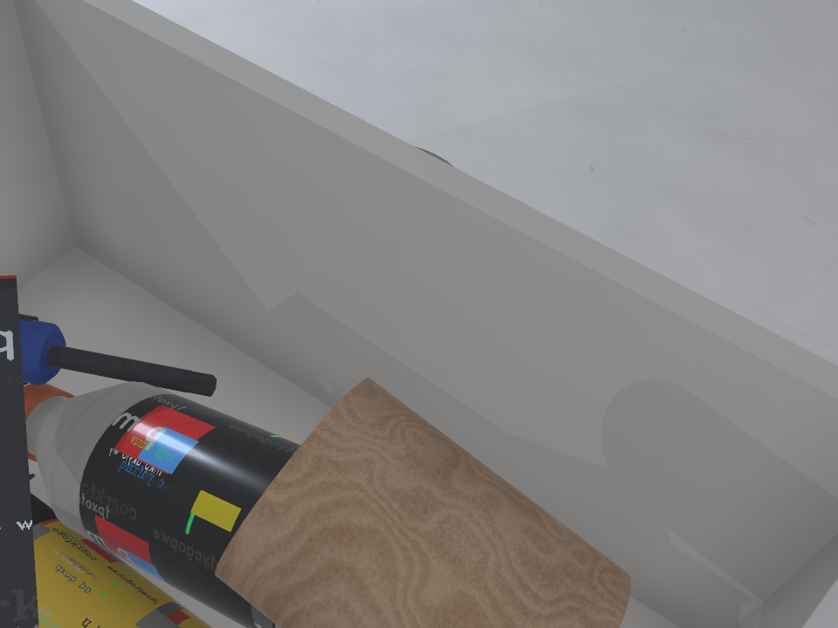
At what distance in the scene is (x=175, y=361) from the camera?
0.44 m

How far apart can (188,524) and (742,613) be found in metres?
0.22

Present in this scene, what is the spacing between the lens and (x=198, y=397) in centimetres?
43.0

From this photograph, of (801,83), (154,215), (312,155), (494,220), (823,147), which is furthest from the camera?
(801,83)

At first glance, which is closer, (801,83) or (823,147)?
(823,147)

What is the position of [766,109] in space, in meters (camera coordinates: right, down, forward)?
(0.255, -0.150, 0.649)

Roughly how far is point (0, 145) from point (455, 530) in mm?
308

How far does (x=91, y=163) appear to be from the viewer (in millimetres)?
416

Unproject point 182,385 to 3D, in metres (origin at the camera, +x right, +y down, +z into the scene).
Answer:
(-0.091, 0.027, 0.339)

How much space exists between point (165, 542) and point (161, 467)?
2.4 cm

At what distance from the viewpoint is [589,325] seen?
300mm

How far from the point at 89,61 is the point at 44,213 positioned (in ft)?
0.36

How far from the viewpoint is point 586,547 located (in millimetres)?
217

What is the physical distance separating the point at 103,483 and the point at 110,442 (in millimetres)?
14

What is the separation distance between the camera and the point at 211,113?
0.34m

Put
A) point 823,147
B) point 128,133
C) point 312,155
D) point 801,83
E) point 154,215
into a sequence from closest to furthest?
1. point 312,155
2. point 128,133
3. point 154,215
4. point 823,147
5. point 801,83

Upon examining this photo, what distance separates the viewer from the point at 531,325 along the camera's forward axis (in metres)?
0.32

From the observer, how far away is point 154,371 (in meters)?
0.34

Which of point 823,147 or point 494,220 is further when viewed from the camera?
point 823,147

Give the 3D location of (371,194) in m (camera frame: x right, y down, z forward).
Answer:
(-0.017, -0.043, 0.319)

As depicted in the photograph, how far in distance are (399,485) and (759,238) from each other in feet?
1.40

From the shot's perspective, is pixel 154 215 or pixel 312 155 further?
pixel 154 215

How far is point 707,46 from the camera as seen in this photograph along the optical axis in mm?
693
